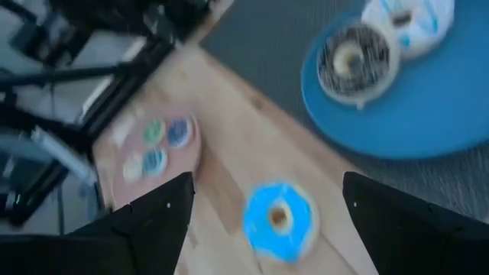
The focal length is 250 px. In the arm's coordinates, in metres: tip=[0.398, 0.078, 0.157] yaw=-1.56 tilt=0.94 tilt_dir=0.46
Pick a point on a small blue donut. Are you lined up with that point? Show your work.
Small blue donut: at (280, 237)
Where the gripper would land if it went straight down: (345, 224)
Gap right in the picture ≈ -0.056 m
Gap up in the picture ≈ -0.011 m
Picture right, in the arm's axes = (cos(yaw), sin(yaw)) = (cos(-1.56), sin(-1.56)) = (0.011, -1.000)
Picture up, in the arm's axes = (-sin(yaw), cos(yaw)) = (1.000, 0.011)
Move = gap right · picture right + gap up · picture up = -0.056 · (0.011, -1.000) + (-0.011) · (1.000, 0.011) = (-0.012, 0.056) m
New position = tip + move = (0.398, 0.078) + (-0.012, 0.056) = (0.386, 0.134) m
Length of the move = √((-0.012)² + 0.056²) = 0.057 m
Lined up (within 0.02 m)? 0.057 ≥ 0.02, so no
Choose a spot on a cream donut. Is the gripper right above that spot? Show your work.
Cream donut: at (420, 18)
Where the gripper would land if it went straight down: (345, 224)
Gap right in the picture ≈ 0.108 m
Gap up in the picture ≈ 0.181 m
Picture right, in the arm's axes = (cos(yaw), sin(yaw)) = (cos(-1.56), sin(-1.56)) = (0.011, -1.000)
Picture up, in the arm's axes = (-sin(yaw), cos(yaw)) = (1.000, 0.011)
Move = gap right · picture right + gap up · picture up = 0.108 · (0.011, -1.000) + 0.181 · (1.000, 0.011) = (0.182, -0.106) m
New position = tip + move = (0.398, 0.078) + (0.182, -0.106) = (0.580, -0.028) m
Length of the move = √(0.182² + (-0.106)²) = 0.211 m
Lined up (within 0.02 m)? 0.211 ≥ 0.02, so no
